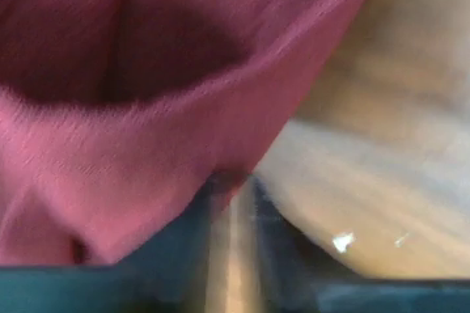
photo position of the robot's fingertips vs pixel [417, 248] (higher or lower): Higher.
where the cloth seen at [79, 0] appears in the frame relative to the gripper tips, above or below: Above.
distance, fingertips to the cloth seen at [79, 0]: 0.068 m.
